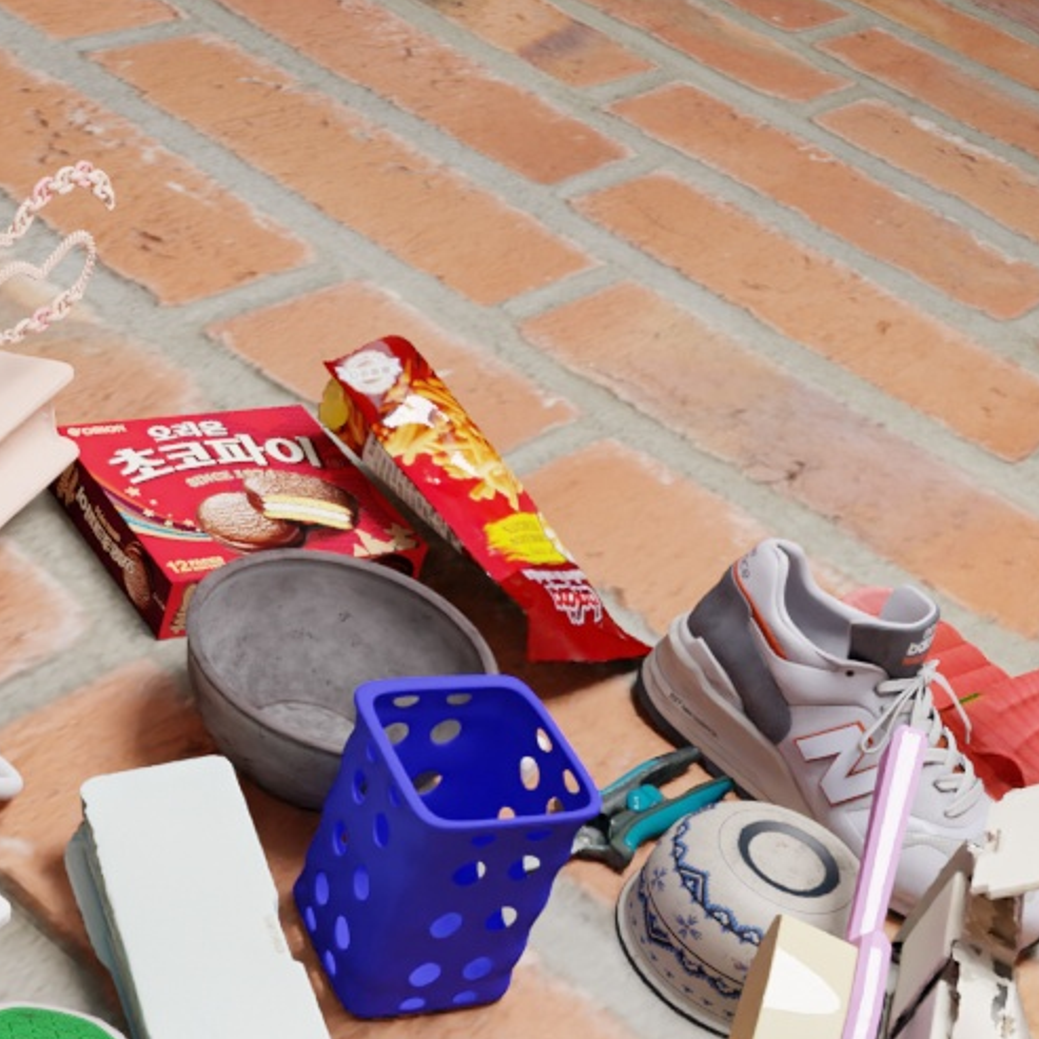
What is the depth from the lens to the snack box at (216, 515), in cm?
100.7
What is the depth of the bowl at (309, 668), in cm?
88.2
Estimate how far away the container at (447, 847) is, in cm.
78.8
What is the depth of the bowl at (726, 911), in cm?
85.8
